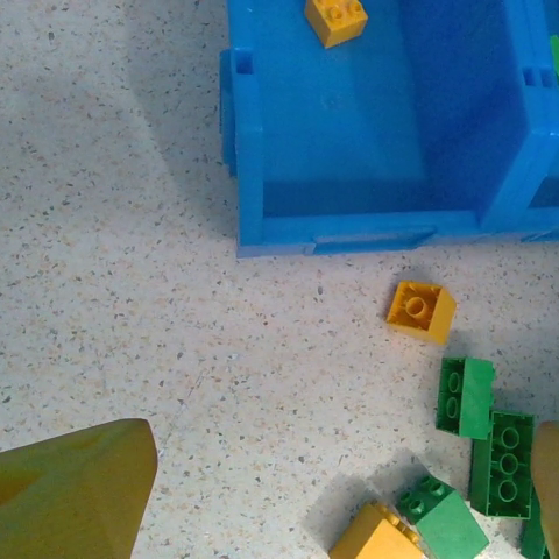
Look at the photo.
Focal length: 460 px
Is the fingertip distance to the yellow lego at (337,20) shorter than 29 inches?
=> Yes
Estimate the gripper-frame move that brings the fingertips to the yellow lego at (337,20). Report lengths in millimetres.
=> Left 5 millimetres, up 90 millimetres, forward 286 millimetres
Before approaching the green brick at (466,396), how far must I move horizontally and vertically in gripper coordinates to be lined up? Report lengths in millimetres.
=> Right 76 millimetres, down 116 millimetres
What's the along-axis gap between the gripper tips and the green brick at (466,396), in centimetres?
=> ~14.7 centimetres
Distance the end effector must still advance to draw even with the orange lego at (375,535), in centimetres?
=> ~9.1 centimetres
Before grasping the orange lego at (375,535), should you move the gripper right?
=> Yes
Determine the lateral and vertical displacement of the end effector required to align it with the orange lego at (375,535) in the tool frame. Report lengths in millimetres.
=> Right 19 millimetres, down 167 millimetres
